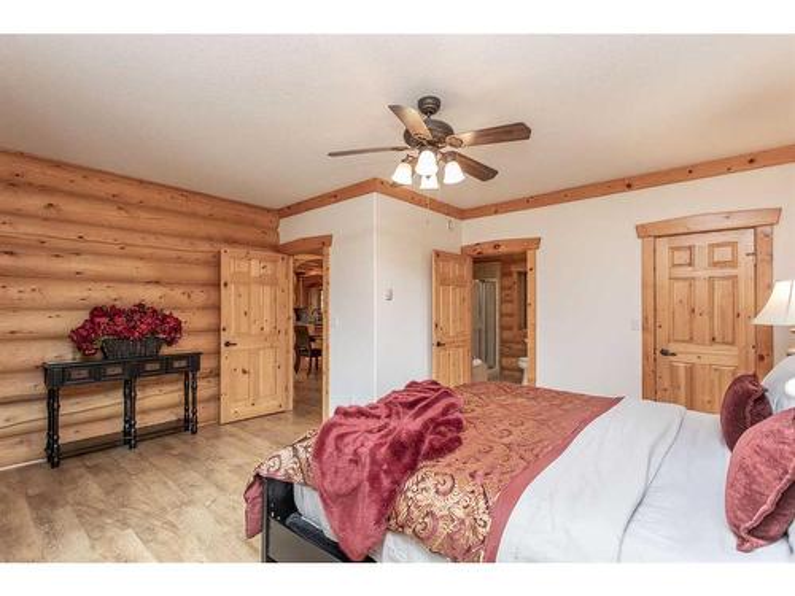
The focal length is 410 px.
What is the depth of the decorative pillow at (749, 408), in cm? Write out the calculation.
Edges: (721, 430), (766, 389)
Actual size ≈ 27.1 cm
Size in pixels = √((766 - 721)² + (430 - 389)²) = 61 px
Distance = focal length × actual size / size in pixels = 410 × 27.1 / 61 = 182.1 cm
